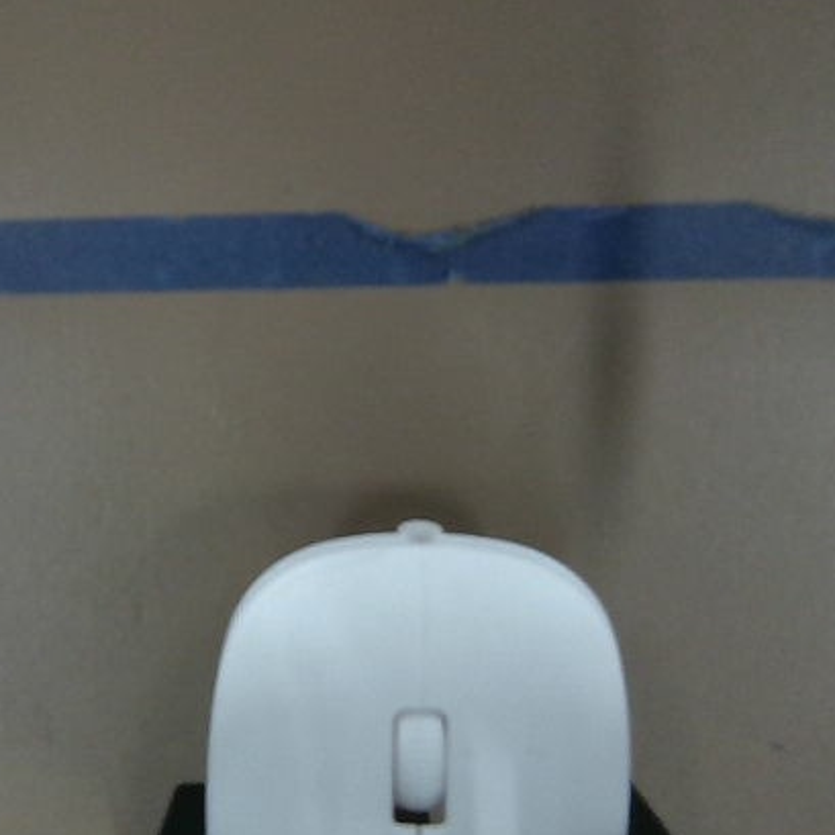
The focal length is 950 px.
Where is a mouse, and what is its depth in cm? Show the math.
Pixel: (419, 787)
Endpoints: (209, 748), (627, 748)
Size in pixels = 627 - 209 = 418 px
Real size ≈ 5.7 cm
Depth = focal length · real size / size in pixels = 950 · 5.7 / 418 = 13.0 cm
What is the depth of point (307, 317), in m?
0.137
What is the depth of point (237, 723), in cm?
12.8
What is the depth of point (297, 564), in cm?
12.7
